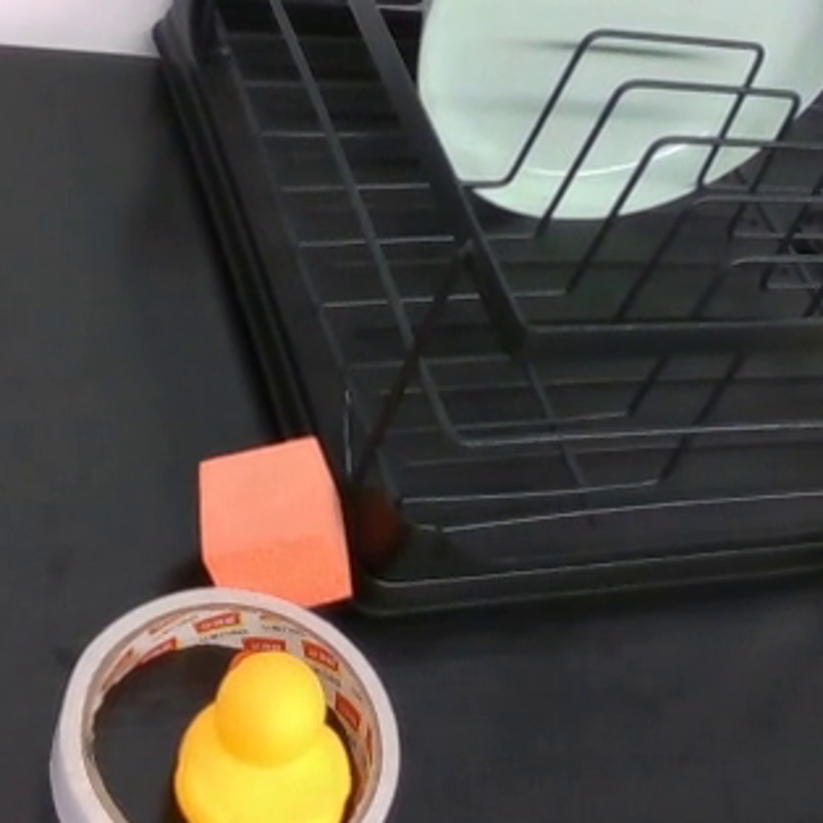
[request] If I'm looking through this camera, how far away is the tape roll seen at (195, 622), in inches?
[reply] Estimated at 18.5 inches.
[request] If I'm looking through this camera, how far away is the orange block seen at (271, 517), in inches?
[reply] Estimated at 18.9 inches.
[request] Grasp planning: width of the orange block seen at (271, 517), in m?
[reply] I'd say 0.043 metres.
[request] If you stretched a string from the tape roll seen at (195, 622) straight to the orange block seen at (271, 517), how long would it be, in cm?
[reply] They're about 3.8 centimetres apart.
